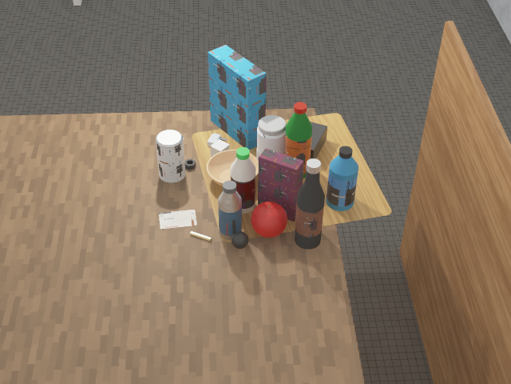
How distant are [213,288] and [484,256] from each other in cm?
61.7

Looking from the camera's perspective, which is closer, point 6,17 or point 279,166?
point 279,166

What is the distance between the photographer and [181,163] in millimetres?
1864

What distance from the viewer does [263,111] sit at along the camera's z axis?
6.368ft

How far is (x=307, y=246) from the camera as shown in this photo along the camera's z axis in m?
1.73

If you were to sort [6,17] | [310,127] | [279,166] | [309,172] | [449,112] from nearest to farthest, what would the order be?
[309,172]
[279,166]
[310,127]
[449,112]
[6,17]

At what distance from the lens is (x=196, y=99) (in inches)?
125.56

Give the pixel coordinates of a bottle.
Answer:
[299, 135]

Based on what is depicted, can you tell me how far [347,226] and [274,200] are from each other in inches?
36.01

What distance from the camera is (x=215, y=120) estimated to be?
2058mm

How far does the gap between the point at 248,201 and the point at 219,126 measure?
0.33 m

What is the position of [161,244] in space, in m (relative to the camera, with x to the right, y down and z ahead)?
(-0.214, 0.119, 1.741)

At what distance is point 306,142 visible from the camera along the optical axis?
1833 mm

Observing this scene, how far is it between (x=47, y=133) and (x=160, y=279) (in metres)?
0.62

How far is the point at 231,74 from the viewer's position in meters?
1.89

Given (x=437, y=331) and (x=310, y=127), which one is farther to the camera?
(x=437, y=331)

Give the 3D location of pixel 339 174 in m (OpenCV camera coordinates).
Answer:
(0.193, -0.041, 1.750)

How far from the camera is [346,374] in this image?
1.49 m
